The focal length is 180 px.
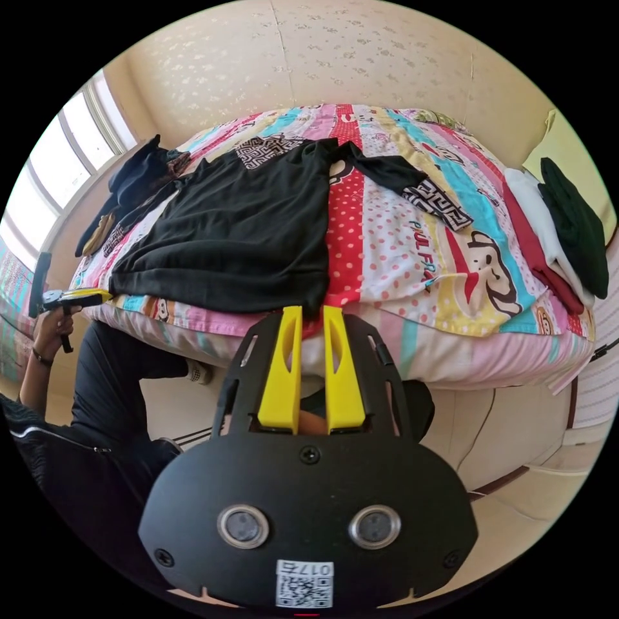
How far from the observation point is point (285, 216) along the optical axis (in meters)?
0.256

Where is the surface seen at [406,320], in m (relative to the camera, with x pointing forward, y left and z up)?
(0.176, -0.104, -0.005)

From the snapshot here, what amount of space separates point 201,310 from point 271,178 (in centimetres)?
32.8

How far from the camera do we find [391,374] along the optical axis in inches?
2.93

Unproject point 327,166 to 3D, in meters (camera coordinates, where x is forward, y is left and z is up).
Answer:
(0.305, -0.040, 0.319)

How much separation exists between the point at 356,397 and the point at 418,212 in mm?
322

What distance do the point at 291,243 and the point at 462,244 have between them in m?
0.270

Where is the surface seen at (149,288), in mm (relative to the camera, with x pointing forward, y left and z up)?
(217, 251, 44)

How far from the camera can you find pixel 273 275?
20.2 centimetres

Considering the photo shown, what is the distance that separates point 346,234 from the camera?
0.733 ft

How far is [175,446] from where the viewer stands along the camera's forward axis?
0.943ft

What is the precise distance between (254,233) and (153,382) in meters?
1.204

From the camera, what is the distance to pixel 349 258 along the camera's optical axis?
0.207m

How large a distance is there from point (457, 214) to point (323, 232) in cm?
24.8

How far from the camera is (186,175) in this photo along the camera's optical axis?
38.5 cm

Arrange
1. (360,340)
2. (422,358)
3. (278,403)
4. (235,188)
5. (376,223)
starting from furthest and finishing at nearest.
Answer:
(235,188) > (376,223) > (422,358) > (360,340) > (278,403)

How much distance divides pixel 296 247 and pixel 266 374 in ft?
0.580

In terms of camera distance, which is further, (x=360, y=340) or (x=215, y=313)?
(x=215, y=313)

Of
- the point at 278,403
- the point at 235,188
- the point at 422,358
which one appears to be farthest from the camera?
the point at 235,188

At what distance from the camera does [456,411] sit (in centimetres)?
60.4

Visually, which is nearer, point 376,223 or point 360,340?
point 360,340

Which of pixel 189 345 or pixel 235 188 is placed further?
pixel 235 188

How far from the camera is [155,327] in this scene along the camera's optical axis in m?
0.229
